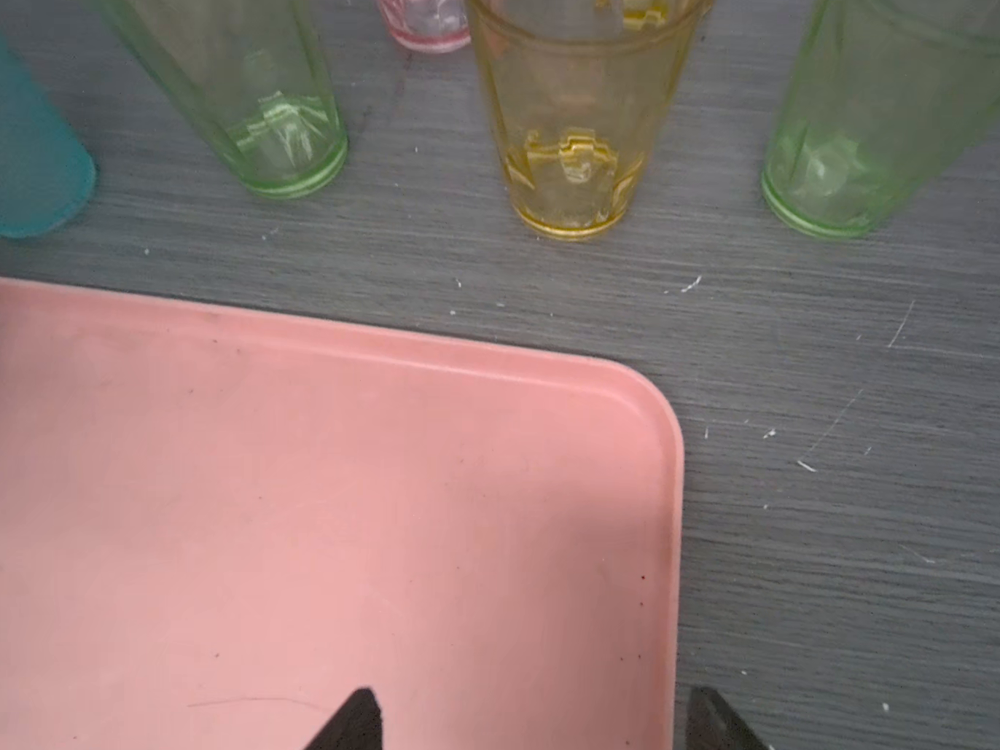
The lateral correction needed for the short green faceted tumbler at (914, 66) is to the right.
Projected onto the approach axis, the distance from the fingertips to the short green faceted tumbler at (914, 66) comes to 12.2cm.
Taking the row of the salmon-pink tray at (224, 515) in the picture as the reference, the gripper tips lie below it.
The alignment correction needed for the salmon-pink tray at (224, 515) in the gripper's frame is 11.9cm left and 2.5cm down.
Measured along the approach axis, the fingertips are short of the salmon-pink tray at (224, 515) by 9.3cm.
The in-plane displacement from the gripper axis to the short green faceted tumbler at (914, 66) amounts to 12.0cm right and 11.4cm up.
